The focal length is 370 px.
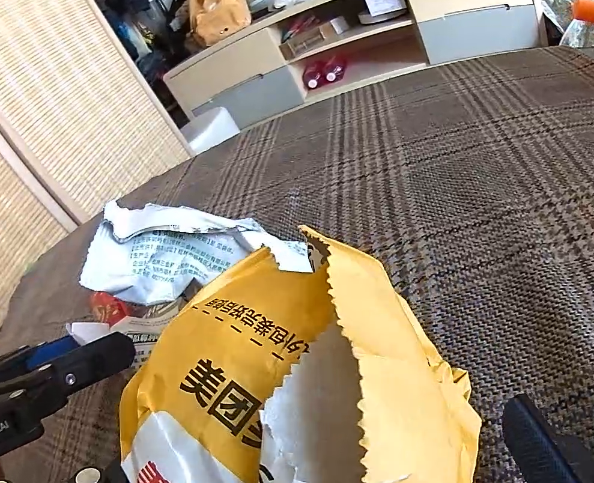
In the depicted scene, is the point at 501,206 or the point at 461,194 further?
the point at 461,194

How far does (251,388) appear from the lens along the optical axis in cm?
8.0

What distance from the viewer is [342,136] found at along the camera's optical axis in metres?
0.320

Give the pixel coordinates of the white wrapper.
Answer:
[159,264]

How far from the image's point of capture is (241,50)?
1294 mm

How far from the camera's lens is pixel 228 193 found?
341mm

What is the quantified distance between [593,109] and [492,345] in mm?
220

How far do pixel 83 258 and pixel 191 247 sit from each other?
390 mm

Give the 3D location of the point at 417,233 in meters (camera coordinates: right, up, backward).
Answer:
(0.065, 0.005, -0.193)

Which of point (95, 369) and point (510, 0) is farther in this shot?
point (510, 0)

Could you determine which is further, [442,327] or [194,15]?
[194,15]

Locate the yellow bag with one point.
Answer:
[303,426]

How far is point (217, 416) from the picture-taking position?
77 millimetres

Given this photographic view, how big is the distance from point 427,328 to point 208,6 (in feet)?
5.047

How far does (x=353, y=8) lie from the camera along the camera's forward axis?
126.1cm

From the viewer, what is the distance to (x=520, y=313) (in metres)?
0.132

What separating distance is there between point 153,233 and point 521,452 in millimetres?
149

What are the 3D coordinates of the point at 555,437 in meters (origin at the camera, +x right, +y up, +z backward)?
(0.062, -0.046, -0.064)

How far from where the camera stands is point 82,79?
0.797m
